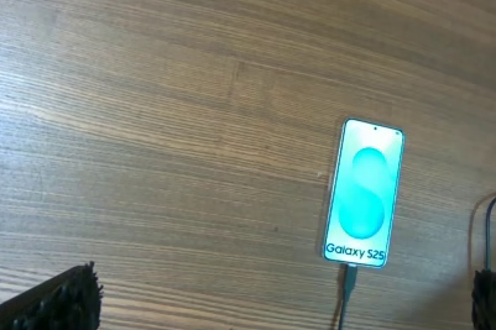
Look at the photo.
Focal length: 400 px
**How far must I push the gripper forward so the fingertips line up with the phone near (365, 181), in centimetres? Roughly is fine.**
29 centimetres

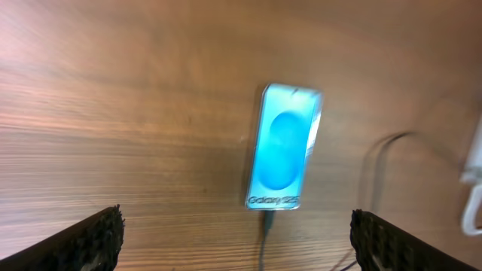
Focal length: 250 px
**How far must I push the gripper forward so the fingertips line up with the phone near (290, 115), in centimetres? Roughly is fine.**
19 centimetres

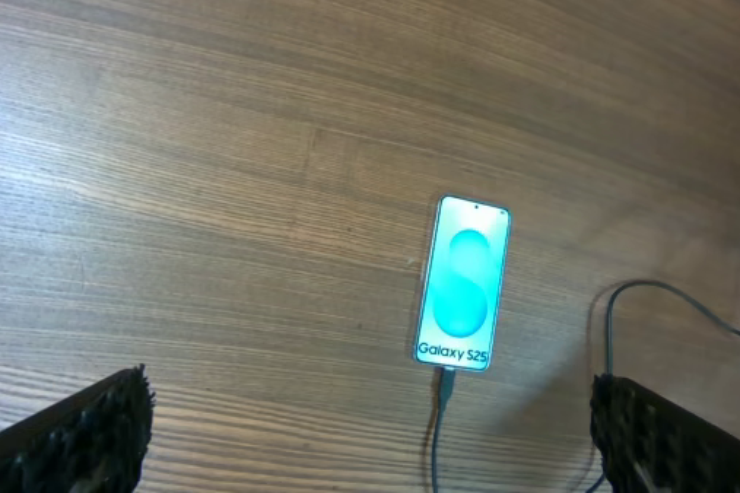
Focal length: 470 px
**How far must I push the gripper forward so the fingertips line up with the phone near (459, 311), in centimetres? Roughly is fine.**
27 centimetres

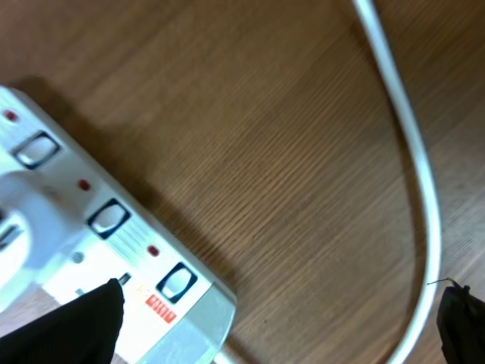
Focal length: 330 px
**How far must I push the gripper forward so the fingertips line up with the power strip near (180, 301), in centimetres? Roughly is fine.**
7 centimetres

